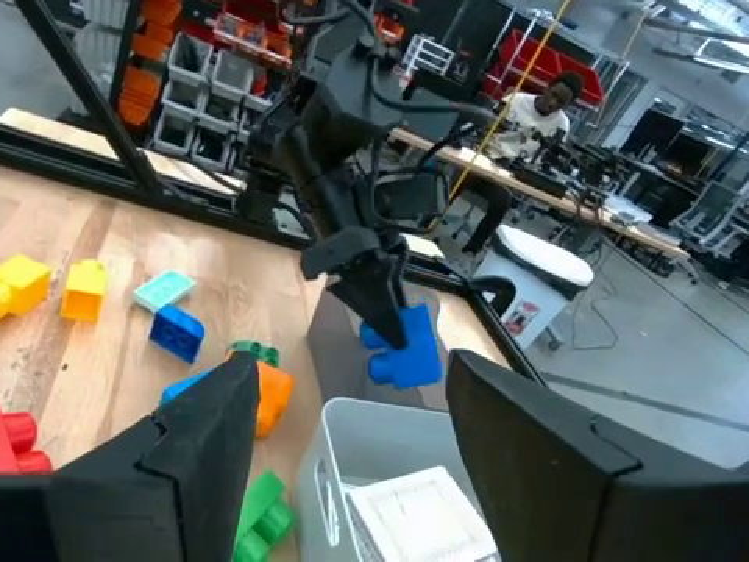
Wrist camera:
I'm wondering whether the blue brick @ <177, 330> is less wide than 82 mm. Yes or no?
yes

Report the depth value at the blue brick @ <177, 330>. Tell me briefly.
Close to 442 mm.

